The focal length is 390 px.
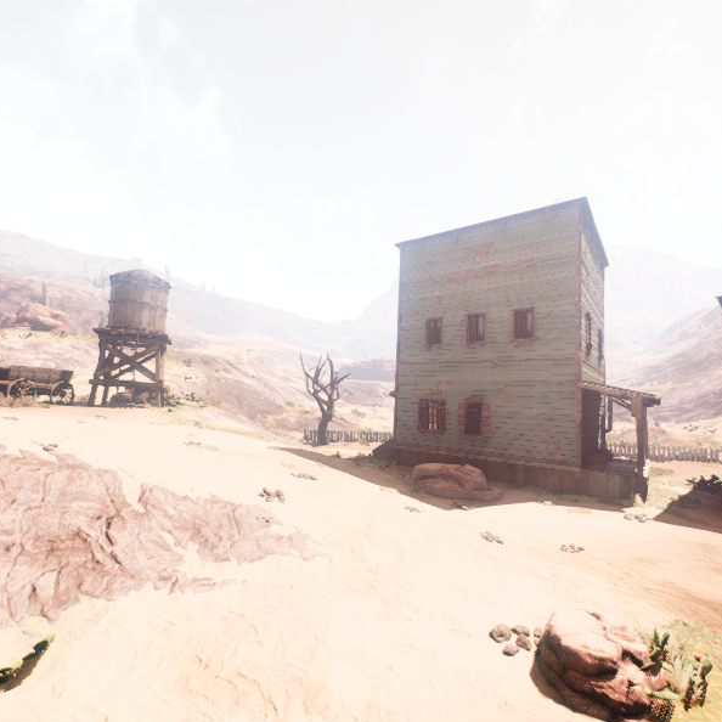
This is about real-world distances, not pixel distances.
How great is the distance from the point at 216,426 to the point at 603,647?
18.1 metres

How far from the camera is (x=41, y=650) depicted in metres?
4.16

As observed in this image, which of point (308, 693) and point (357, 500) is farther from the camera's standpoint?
point (357, 500)

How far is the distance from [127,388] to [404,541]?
2064 cm

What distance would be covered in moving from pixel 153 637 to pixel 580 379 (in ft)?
48.1

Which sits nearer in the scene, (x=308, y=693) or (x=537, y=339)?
(x=308, y=693)

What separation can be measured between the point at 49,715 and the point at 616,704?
18.3ft

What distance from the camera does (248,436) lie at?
18026mm

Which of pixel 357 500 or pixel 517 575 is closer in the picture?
pixel 517 575

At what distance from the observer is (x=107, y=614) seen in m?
5.12

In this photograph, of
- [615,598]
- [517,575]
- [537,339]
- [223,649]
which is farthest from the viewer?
[537,339]

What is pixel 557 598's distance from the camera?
6.44 metres

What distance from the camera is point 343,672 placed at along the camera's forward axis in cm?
440

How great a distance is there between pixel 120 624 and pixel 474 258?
1696 centimetres

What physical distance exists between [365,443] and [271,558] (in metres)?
21.9

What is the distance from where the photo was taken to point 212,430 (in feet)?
57.4

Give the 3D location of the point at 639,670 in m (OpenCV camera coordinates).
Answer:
(3.09, 3.43, 4.24)

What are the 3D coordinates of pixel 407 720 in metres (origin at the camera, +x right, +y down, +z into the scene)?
(0.46, 3.54, 3.76)

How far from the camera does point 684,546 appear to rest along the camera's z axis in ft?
29.5

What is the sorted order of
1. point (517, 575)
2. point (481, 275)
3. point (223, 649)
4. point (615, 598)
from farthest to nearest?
point (481, 275) > point (517, 575) > point (615, 598) > point (223, 649)

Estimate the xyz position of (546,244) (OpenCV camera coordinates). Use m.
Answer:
(7.44, -4.63, 15.71)

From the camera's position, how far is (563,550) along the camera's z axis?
28.3 ft

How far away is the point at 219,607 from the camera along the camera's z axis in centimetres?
560
